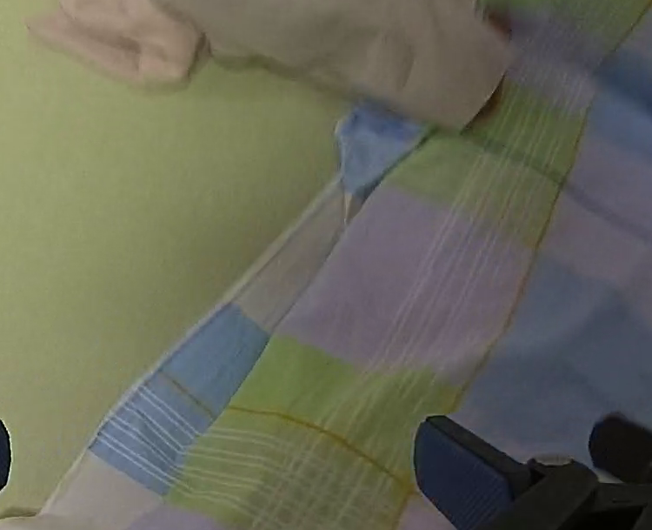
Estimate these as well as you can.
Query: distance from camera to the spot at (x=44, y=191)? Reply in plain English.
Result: About 42.8 centimeters from the camera.
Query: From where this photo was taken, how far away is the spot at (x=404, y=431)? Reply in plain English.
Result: Estimated at 36.8 centimeters.
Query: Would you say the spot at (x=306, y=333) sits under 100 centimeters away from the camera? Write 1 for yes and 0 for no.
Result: 1
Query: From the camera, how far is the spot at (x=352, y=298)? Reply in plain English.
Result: I'd estimate 42.9 centimeters.
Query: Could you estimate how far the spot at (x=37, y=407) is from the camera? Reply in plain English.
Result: Its depth is about 38.3 centimeters.
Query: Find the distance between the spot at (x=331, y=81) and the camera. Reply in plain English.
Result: 47.4 centimeters from the camera.
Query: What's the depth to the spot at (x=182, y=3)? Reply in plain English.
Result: 43.5 centimeters, roughly.
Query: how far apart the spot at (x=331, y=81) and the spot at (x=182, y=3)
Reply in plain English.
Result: Around 12.4 centimeters, point to point.
